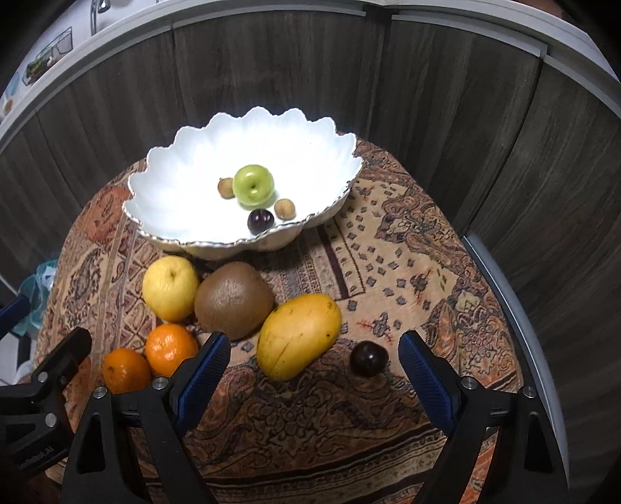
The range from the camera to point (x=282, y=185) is 11 in.
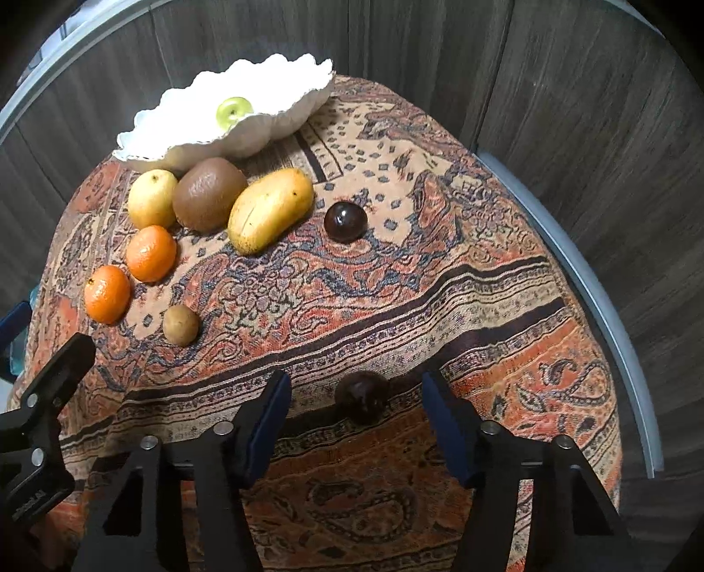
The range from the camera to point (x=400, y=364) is 6 in.
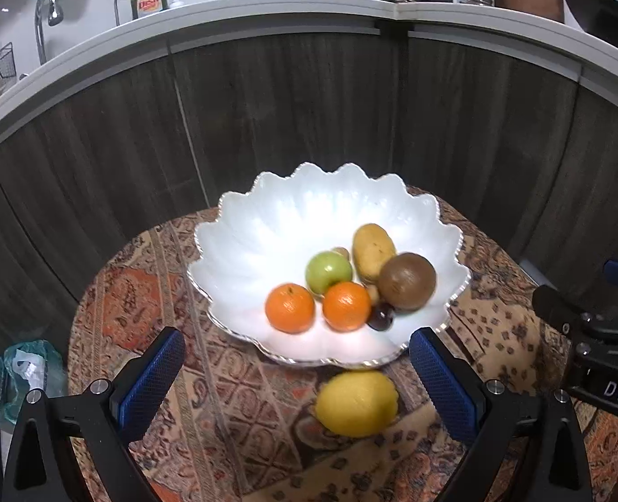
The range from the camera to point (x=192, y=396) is 8 in.
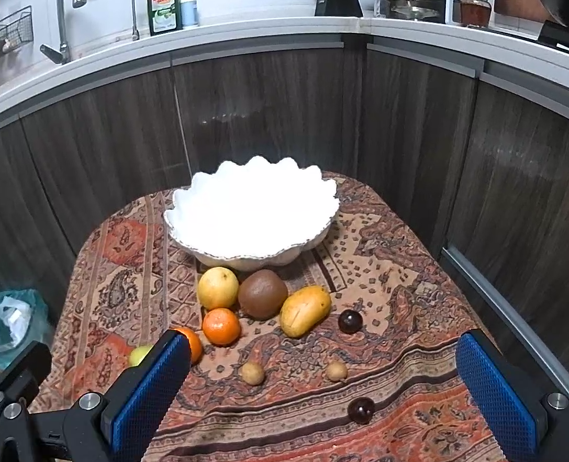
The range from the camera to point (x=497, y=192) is 16 in.
